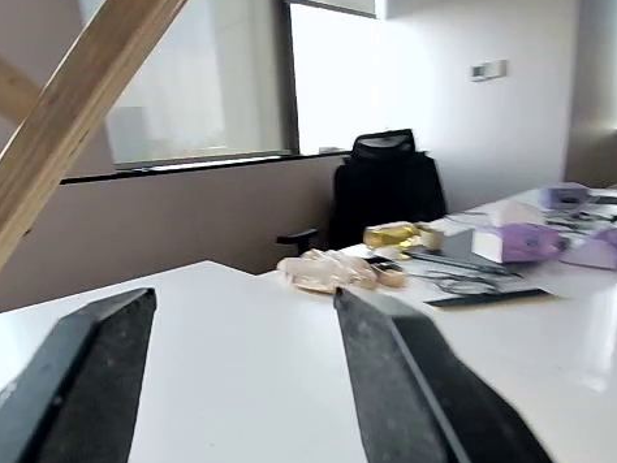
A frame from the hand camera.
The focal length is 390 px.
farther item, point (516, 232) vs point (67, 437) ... Point (516, 232).
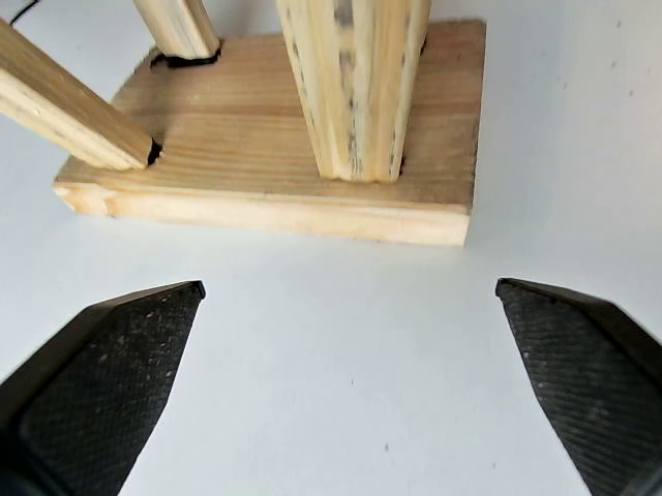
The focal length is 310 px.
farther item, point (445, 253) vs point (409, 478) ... Point (445, 253).
